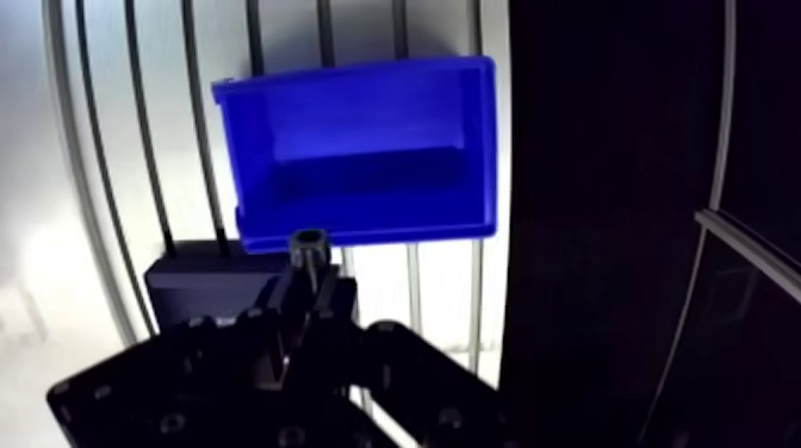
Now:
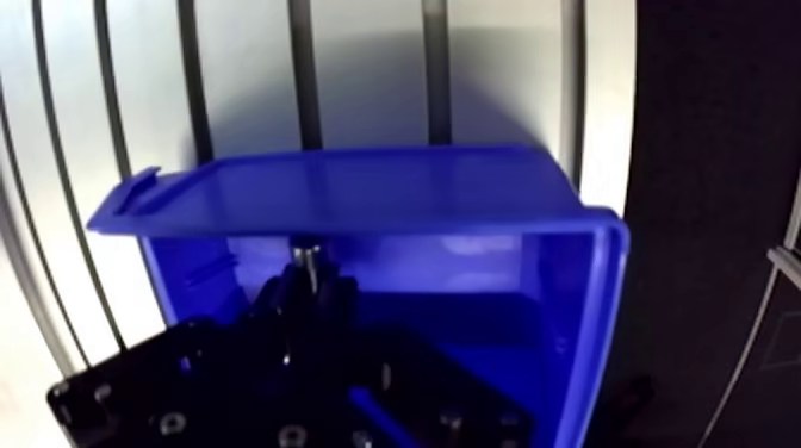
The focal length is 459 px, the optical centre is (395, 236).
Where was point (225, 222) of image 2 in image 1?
[306, 71]
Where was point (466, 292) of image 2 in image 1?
[421, 147]
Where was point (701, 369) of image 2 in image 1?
[643, 330]
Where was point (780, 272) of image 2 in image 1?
[708, 232]
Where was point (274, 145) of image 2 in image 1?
[305, 63]
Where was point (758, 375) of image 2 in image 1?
[700, 334]
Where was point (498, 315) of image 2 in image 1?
[442, 160]
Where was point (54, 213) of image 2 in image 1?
[124, 127]
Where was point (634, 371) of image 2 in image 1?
[579, 334]
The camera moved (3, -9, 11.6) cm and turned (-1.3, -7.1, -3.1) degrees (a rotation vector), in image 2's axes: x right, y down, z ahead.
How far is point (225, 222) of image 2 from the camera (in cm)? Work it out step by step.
Same point in image 1: (306, 71)
Lens distortion: too large to triangulate
Depth: about 11.3 cm
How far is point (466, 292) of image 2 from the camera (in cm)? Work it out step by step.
Same point in image 1: (421, 147)
Lens distortion: small
With the camera's turn undone = (421, 147) rotated by (1.3, 7.1, 3.1) degrees = (484, 138)
Shift in y = 138 - 292 = -154 px
Pixels from centre = 138 - 236 = -98 px
Depth = (focal length * move down - pixels from centre * move ahead) / shift = (459 * (-9) - (-98) * 11.6) / (-154) = (-4131 - (-1136.8)) / (-154) = -2994.2 / (-154) = 19.4 cm
